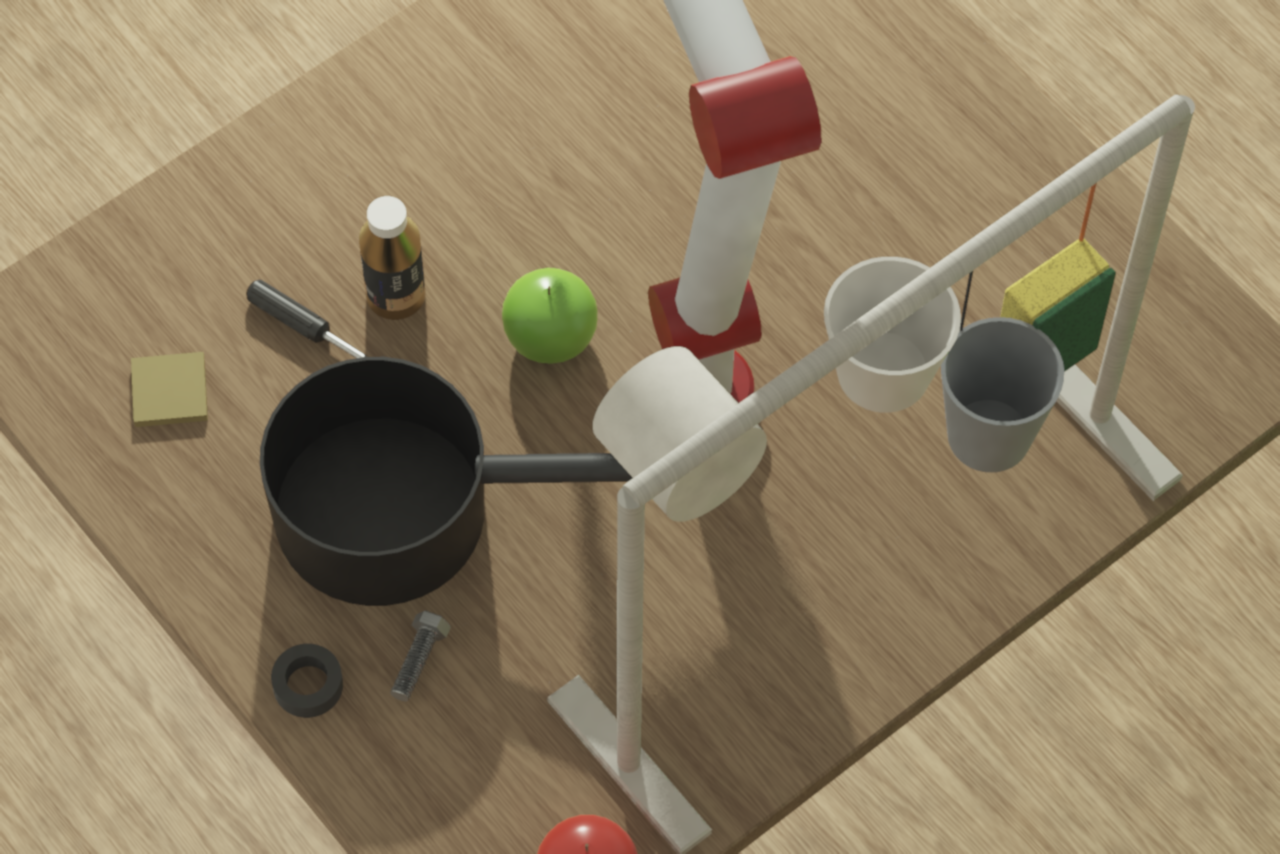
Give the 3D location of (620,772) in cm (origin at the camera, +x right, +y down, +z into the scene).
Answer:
(-1.5, 25.8, 256.1)

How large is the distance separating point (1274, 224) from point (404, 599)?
5.261ft

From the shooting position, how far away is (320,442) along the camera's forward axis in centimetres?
269.8

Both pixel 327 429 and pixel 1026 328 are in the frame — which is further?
pixel 327 429

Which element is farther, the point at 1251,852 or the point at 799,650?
the point at 1251,852

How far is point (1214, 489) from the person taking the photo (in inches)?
147.49

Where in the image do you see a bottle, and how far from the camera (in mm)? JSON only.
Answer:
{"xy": [392, 260], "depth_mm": 2676}

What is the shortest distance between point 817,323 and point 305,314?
16.17 inches

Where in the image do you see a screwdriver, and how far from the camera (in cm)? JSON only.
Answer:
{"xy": [295, 315], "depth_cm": 273.3}

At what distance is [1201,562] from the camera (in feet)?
12.15

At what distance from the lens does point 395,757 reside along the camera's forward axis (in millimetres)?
2578

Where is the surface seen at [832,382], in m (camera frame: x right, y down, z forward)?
(0.154, -0.036, 2.731)

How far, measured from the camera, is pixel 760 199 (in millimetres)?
2312

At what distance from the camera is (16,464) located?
12.309 feet

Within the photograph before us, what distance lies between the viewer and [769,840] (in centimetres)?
355.2

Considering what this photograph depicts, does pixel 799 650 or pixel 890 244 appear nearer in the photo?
pixel 799 650

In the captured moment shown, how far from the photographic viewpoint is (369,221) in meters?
2.65

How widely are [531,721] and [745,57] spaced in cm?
60.9

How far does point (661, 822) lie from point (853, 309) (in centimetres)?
45.9
